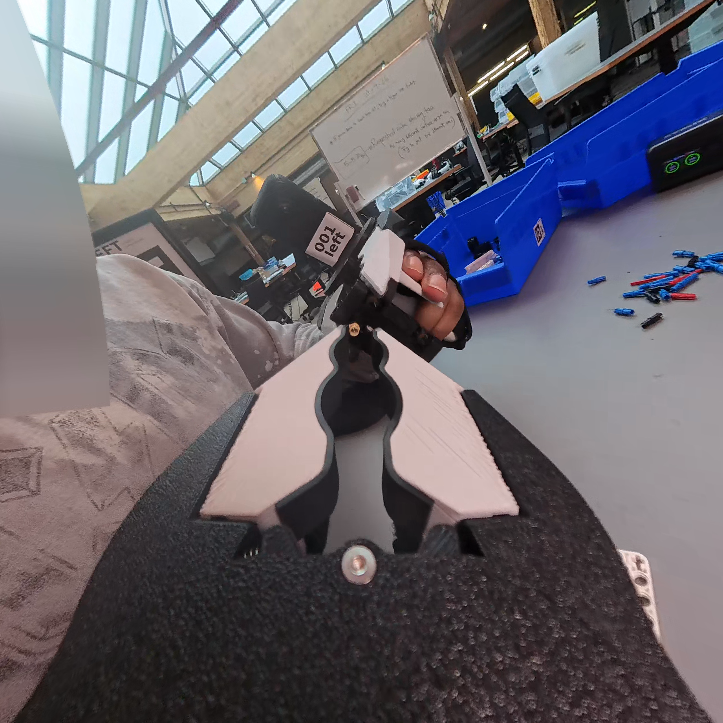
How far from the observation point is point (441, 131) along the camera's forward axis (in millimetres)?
2121

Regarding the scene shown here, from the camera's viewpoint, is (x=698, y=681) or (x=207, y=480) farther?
(x=698, y=681)

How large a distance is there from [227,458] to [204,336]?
0.295 metres

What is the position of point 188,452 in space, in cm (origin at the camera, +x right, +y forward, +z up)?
(-4.1, 7.6, -2.2)

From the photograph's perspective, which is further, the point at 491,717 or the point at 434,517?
the point at 434,517

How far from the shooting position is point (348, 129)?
7.087ft

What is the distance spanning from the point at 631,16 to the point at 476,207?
731.4 centimetres

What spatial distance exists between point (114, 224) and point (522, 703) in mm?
871

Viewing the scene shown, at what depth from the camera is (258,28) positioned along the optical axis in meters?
4.962

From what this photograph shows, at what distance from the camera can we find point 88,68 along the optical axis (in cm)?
448.0

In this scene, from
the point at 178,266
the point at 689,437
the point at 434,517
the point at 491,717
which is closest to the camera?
the point at 491,717

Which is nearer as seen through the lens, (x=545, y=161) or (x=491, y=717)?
(x=491, y=717)

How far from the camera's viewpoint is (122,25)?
14.503 ft

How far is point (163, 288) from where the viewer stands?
0.329m

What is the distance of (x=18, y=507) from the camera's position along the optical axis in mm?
160

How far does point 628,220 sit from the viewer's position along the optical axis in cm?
41.5

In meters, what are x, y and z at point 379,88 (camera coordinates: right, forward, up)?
(0.118, 2.047, 1.770)

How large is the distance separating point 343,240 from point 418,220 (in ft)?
10.279

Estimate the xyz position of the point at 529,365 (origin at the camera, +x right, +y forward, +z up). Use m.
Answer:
(0.158, 0.298, -0.003)

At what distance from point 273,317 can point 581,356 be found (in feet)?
12.897

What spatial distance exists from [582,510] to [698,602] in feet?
0.431

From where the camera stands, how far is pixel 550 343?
307 mm

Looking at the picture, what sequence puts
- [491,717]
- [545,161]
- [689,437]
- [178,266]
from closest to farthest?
[491,717]
[689,437]
[545,161]
[178,266]
